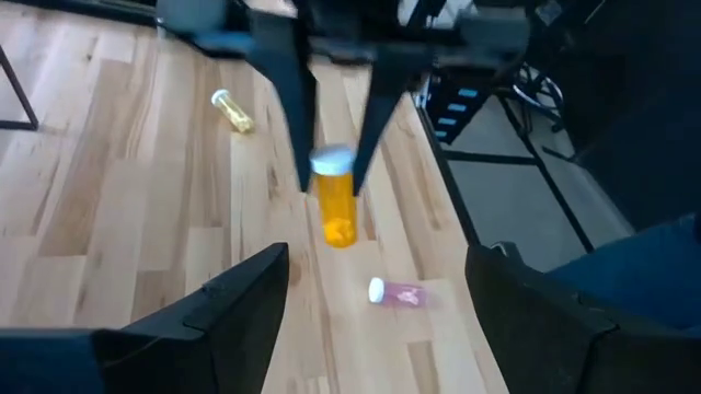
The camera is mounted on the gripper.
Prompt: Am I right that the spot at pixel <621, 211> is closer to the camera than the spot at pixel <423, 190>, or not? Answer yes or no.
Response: no

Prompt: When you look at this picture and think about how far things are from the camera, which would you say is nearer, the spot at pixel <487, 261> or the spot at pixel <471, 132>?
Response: the spot at pixel <487, 261>

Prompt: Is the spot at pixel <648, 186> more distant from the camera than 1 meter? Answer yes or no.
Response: yes

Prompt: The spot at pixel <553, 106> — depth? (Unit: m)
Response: 2.32 meters

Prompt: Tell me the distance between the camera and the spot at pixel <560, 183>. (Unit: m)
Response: 2.03 meters

